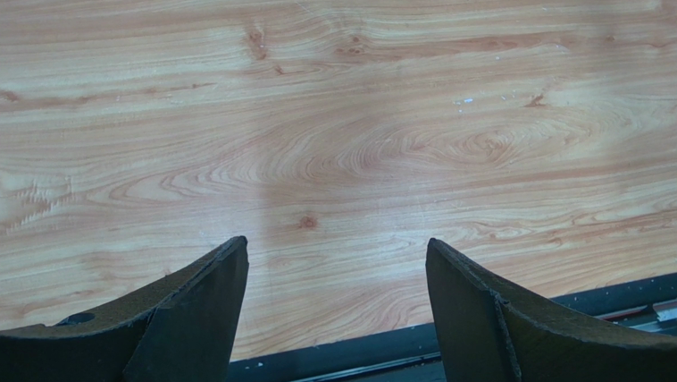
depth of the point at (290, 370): 0.362 m.
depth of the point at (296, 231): 0.357 m.
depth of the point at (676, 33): 0.420 m.
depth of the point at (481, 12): 0.386 m.
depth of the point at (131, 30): 0.337 m.
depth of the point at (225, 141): 0.348 m.
